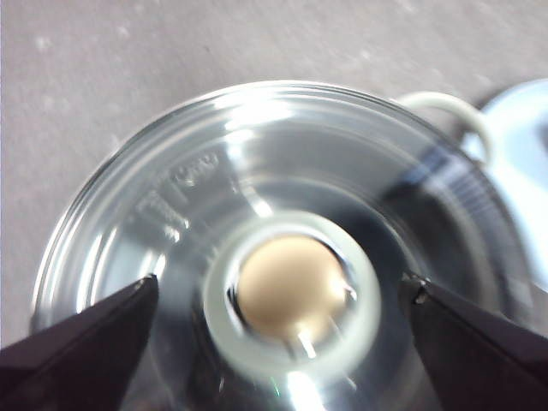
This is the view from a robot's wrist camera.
**Question:** farther from camera: point <59, 156> than the knob at <291, 286>?
**Answer:** Yes.

**Question:** what is the distance from camera to point <54, 164> minus the distance to point <67, 241>
Answer in centimeters.
**Answer:** 16.4

**Question:** what is distance of point <255, 136> to the camera
Answer in centimeters.
**Answer:** 22.8

**Question:** Estimate depth: point <522, 78>. Answer in centimeters.
**Answer:** 38.1

